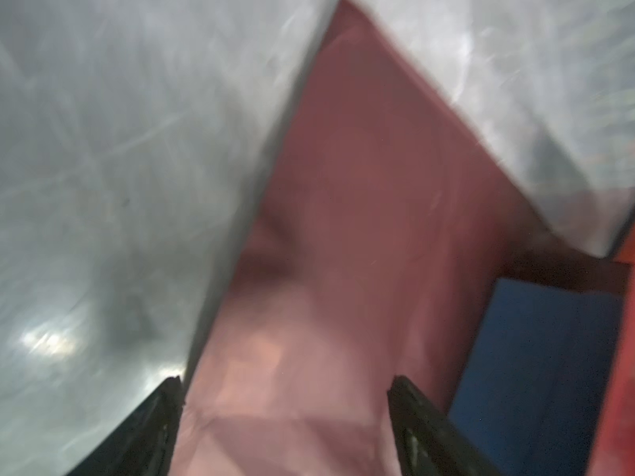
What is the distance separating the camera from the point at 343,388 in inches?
6.25

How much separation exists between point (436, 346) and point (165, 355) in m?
0.18

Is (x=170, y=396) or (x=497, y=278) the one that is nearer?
(x=170, y=396)

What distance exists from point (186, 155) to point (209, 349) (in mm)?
80

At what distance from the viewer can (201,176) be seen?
0.11 metres

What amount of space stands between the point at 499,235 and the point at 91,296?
266 millimetres

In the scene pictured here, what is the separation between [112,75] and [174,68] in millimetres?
22

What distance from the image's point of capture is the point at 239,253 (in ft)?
0.39

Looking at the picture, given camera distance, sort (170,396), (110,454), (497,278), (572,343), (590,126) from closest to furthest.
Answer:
1. (110,454)
2. (170,396)
3. (572,343)
4. (497,278)
5. (590,126)

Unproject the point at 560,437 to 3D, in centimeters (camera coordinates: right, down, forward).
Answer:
(13.5, 10.4, 16.3)

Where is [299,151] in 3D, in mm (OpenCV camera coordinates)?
(-10, -39, 130)

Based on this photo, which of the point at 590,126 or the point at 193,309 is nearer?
the point at 193,309

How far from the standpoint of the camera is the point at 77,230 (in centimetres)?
8.7

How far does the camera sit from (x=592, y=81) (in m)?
0.28

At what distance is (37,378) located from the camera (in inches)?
3.34

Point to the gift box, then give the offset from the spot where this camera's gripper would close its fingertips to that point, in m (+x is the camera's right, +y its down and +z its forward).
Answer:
(533,371), offset (0.149, 0.030, 0.094)

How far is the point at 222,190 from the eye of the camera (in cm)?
11.3

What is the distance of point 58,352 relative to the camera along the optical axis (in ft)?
0.29
